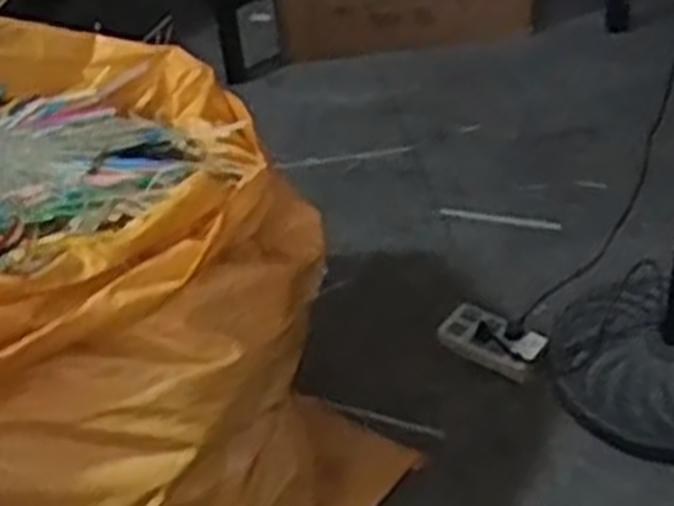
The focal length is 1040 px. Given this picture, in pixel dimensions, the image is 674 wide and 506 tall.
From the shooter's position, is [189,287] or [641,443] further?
[641,443]

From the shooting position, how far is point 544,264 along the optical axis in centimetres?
207.9

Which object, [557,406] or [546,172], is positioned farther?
[546,172]

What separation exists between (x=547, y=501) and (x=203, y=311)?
63.6 centimetres

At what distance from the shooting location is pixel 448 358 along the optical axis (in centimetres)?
173.5

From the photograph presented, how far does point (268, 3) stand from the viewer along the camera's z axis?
2382 mm

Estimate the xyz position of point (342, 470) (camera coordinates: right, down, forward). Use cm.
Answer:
(0.9, 32.7, 159.0)

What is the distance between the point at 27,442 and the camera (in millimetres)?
1237

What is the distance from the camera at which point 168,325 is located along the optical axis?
122.8cm

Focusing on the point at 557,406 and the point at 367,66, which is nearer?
the point at 557,406

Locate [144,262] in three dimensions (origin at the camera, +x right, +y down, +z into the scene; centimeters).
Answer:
(-22.3, 1.1, 122.9)

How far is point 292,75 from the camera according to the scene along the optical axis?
7.198ft

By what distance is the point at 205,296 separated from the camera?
1253 mm

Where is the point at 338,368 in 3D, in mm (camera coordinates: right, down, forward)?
(3, 184, 1675)

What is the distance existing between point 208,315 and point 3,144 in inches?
14.63

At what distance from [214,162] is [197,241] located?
21.0 cm

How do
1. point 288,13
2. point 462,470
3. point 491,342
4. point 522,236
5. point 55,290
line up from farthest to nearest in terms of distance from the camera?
point 288,13 > point 522,236 > point 491,342 > point 462,470 > point 55,290

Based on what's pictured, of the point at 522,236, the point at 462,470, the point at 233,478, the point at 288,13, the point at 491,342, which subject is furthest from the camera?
the point at 288,13

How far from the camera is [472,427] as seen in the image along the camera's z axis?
1657mm

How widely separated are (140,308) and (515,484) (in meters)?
0.67

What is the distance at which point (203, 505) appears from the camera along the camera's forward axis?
4.395ft

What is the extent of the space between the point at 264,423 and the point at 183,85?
1.757 feet

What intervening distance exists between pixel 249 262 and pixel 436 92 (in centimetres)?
89.8
